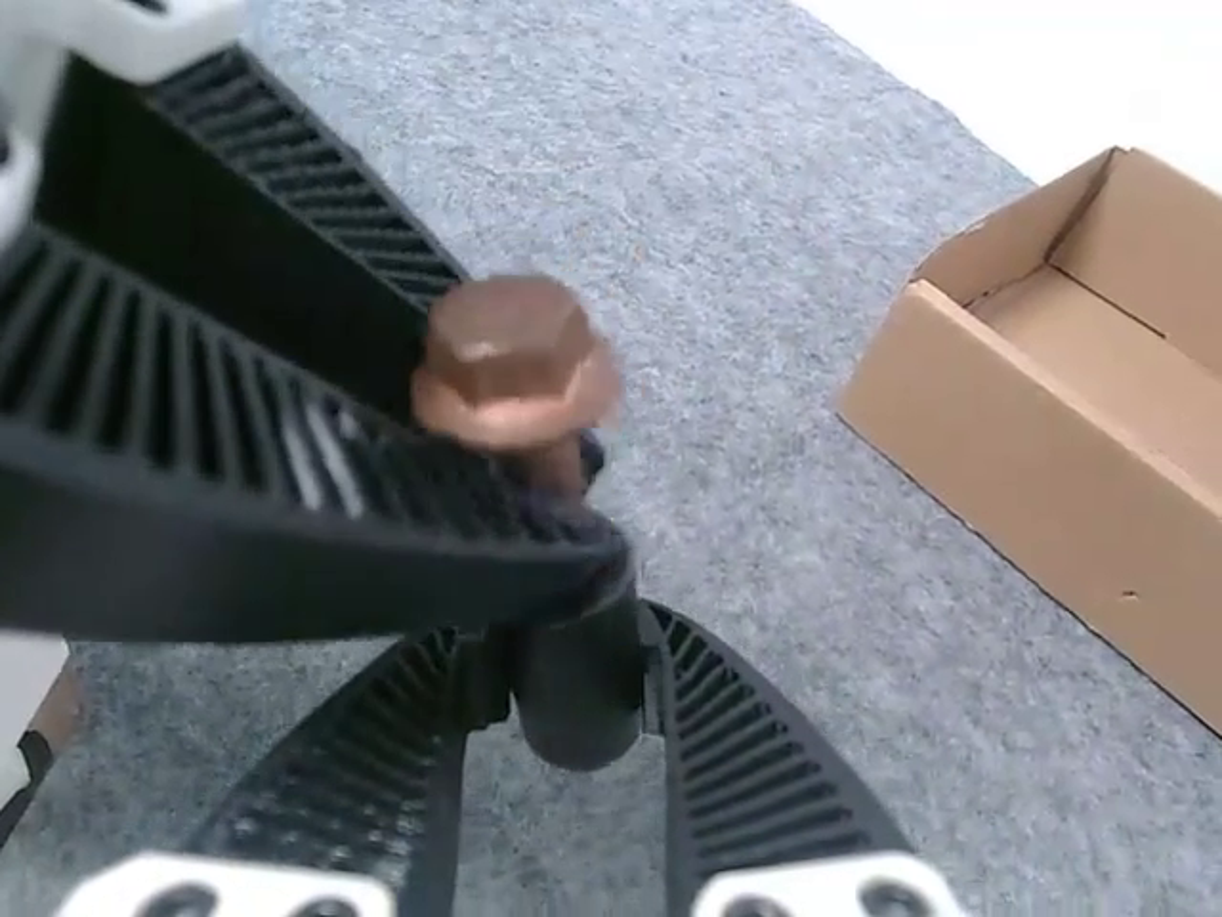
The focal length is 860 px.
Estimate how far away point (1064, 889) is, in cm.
24.2
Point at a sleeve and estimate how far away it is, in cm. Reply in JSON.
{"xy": [573, 713], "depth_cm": 12.2}
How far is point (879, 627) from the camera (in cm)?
28.2
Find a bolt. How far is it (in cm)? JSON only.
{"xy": [518, 369], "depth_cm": 8.3}
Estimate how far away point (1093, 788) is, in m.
0.26
